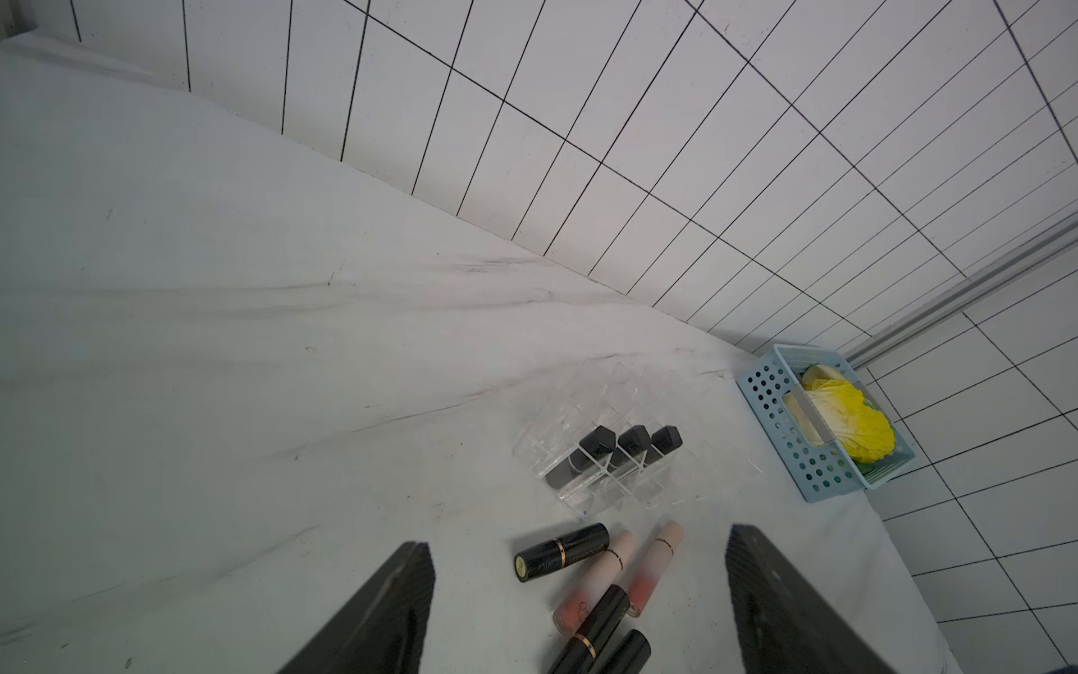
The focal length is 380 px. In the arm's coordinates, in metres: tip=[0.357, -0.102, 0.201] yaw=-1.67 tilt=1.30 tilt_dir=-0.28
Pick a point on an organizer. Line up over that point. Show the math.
Organizer: at (588, 385)
Where the gripper would land: (375, 653)
Error right in the image ~ 0.153 m
Error up in the image ~ 0.228 m
Image right, in the arm's axes = (cos(yaw), sin(yaw)) = (cos(-1.67), sin(-1.67)) = (-0.099, -0.995)
Image up, in the arm's axes = (-sin(yaw), cos(yaw)) = (0.995, -0.099)
Move = error right * image right + error up * image up = 0.153 * (-0.099, -0.995) + 0.228 * (0.995, -0.099) = (0.212, -0.175) m
New position = tip + move = (0.357, -0.102) + (0.212, -0.175) = (0.569, -0.277) m
Length of the move = sqrt(0.212**2 + (-0.175)**2) = 0.275 m
Lined up before the move (within 0.02 m)? 0.275 >= 0.02, so no
